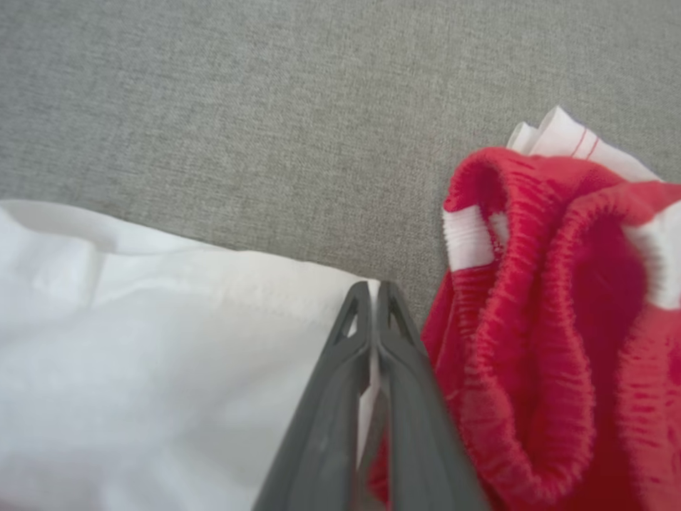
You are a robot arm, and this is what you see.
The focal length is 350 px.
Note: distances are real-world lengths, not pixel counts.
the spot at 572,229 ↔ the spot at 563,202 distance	1.5 cm
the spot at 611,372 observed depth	6.6 cm
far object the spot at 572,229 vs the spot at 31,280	the spot at 31,280
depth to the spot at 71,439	10.1 cm
